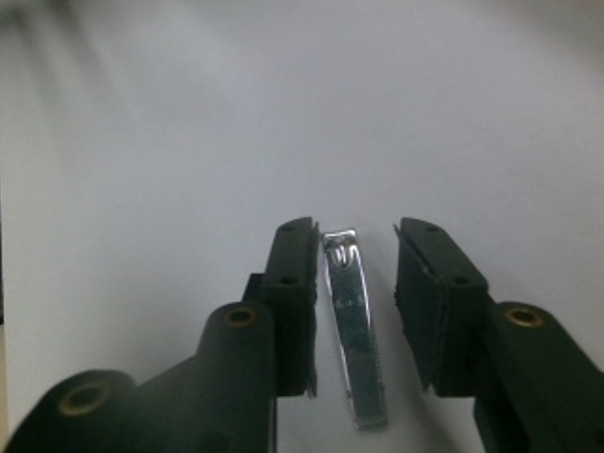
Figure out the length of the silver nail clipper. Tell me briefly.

About 5.4 centimetres, I think.

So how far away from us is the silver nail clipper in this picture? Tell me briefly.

About 10.0 centimetres.

